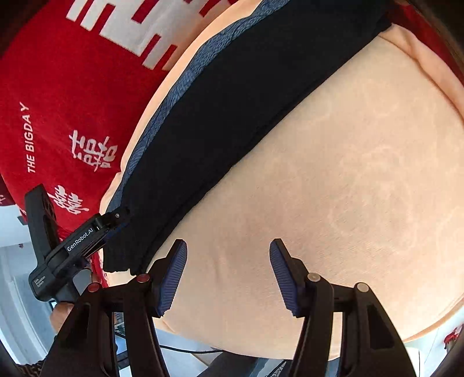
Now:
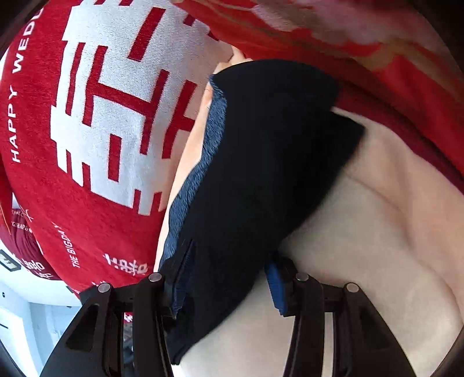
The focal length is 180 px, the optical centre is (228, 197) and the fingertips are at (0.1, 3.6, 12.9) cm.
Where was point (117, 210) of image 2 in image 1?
[119, 58]
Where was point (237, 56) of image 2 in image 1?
out of view
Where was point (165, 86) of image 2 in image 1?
out of view
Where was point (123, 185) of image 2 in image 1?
[144, 28]
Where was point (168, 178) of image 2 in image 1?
[191, 34]
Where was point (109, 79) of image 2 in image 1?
out of view
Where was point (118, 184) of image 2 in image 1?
[138, 26]
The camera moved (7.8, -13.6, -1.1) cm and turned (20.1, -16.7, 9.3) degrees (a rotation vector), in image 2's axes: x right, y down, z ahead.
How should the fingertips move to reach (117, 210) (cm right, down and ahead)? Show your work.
Match in image 1: (119, 58)
Lens distortion: too large to triangulate
Depth ≈ 29.0 cm
Right of the camera ≈ -20.8 cm
Down from the camera ≈ 2.5 cm
Offset = (right, down, depth) - fingertips = (-20.8, 2.5, 29.0) - (0.1, 3.6, 12.9) = (-20.9, -1.1, 16.1) cm
Between the fingers? no
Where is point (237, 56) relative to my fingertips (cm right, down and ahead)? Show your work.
Match in image 1: out of view, so can't triangulate
Depth ≈ 18.0 cm
Right of the camera ≈ 1.2 cm
Down from the camera ≈ -18.4 cm
Offset = (right, down, depth) - fingertips = (1.2, -18.4, 18.0) - (0.1, 3.6, 12.9) = (1.1, -22.0, 5.1) cm
Between the fingers? no
